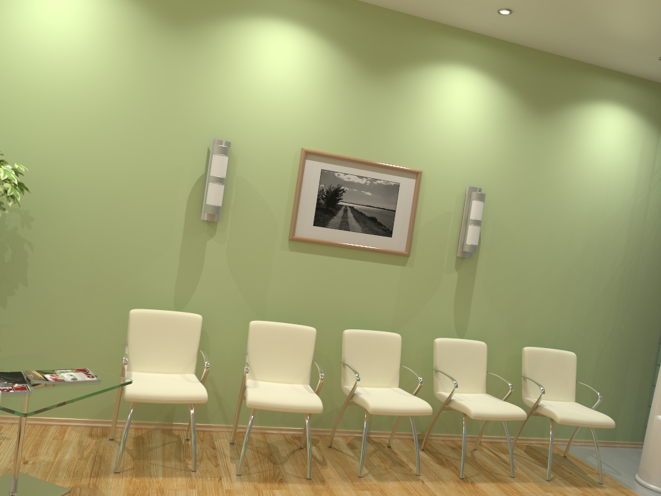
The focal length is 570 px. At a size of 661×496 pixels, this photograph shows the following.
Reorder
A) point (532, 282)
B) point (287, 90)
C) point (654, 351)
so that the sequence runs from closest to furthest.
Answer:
point (287, 90)
point (532, 282)
point (654, 351)

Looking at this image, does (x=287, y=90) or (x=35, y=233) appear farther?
(x=287, y=90)

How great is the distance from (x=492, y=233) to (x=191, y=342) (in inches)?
102

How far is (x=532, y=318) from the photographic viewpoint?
4964 millimetres

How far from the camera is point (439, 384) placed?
4.44m

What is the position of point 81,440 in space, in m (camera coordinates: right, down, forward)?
(-1.63, 1.26, 3.75)

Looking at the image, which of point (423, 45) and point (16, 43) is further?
point (423, 45)

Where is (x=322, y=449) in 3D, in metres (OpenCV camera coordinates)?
(-0.06, 1.48, 4.19)

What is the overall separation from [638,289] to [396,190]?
2.56m

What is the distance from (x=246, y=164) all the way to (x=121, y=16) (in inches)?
50.7

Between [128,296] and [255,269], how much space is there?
91 cm

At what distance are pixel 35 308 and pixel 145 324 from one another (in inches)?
29.3

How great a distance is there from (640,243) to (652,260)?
0.21 meters

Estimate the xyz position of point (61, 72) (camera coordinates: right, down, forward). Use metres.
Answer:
(-1.78, -1.16, 3.80)

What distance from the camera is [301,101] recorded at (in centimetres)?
427

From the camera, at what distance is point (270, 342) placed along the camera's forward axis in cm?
409

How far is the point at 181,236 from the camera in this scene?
409 centimetres

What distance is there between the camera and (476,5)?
4123 mm

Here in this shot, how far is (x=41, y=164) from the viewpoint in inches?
150

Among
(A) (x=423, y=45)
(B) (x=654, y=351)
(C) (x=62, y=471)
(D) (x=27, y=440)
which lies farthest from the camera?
(B) (x=654, y=351)

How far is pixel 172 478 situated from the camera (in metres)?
3.41

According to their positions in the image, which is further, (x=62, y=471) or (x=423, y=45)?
(x=423, y=45)

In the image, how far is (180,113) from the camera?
403 centimetres
